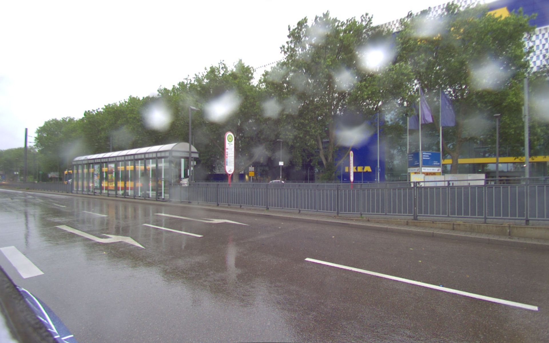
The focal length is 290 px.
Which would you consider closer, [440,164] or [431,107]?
[440,164]

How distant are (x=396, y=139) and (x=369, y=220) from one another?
31.3 meters

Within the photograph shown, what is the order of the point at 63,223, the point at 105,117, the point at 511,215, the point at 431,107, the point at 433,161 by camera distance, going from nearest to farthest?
the point at 511,215
the point at 63,223
the point at 433,161
the point at 431,107
the point at 105,117

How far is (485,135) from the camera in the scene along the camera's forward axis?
3193cm

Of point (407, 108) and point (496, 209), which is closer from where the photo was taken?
point (496, 209)

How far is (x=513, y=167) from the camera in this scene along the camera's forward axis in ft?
145

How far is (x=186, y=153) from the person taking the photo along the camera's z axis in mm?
15702

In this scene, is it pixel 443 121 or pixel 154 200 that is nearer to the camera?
pixel 154 200

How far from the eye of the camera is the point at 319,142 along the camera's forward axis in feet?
118

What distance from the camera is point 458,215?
21.6ft

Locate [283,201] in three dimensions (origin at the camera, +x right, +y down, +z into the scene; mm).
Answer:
(461, 1050, 9882)

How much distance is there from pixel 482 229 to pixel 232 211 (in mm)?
7513

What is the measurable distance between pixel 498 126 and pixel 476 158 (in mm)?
20041

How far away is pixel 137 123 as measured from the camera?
172 ft

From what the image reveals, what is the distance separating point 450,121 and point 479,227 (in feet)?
94.3

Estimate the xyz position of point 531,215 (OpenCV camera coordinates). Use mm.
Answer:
(5292, 893, 5770)

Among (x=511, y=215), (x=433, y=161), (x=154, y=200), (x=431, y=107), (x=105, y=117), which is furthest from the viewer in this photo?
(x=105, y=117)

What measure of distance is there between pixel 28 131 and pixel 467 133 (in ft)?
190

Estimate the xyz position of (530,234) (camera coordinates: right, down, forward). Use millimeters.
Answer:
(5189, 1232, 5678)

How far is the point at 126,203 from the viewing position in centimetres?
1639

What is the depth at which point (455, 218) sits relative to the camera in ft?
22.3

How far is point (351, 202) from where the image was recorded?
8321 millimetres

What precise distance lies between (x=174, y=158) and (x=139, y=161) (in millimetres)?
2029
